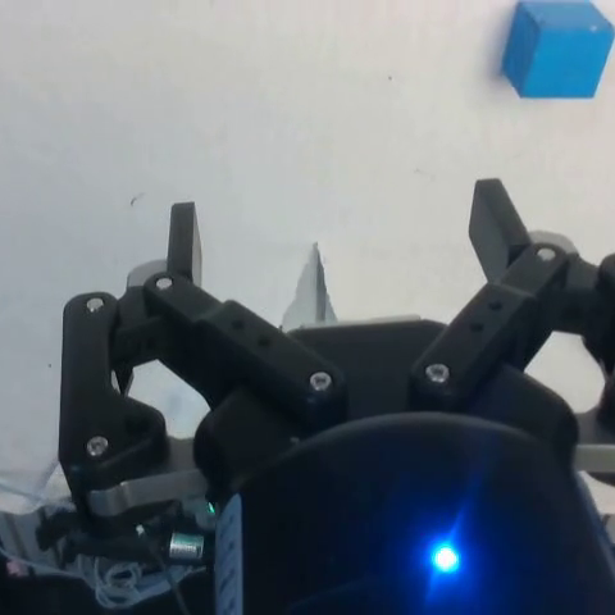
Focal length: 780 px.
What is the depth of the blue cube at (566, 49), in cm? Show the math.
Physical size: about 7.3 cm
Endpoints: (502, 49), (611, 49)
Size in the image = 611 - 502 = 109 px
Depth = focal length * physical size / size in the image = 780 * 7.3 / 109 = 52.2 cm
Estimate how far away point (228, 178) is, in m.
0.619
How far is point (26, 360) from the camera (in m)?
0.749
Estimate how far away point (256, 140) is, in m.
0.597
